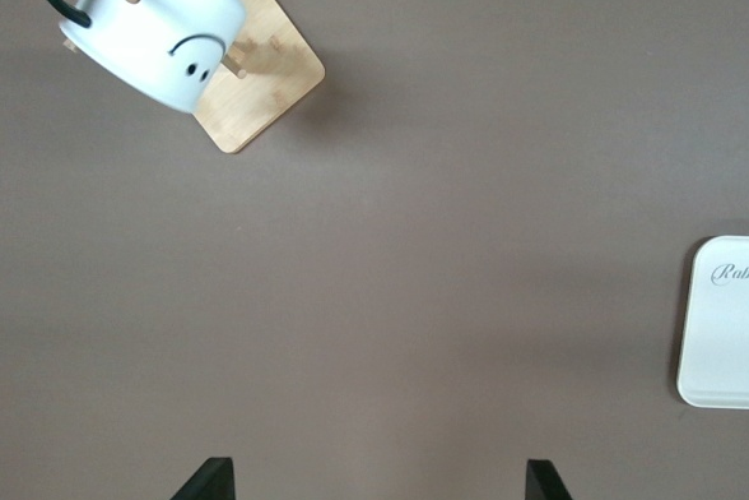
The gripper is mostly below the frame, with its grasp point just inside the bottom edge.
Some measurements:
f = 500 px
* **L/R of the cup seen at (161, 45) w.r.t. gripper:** Left
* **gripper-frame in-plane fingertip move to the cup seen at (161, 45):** Left 150 millimeters and up 210 millimeters
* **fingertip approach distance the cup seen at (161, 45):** 168 millimeters
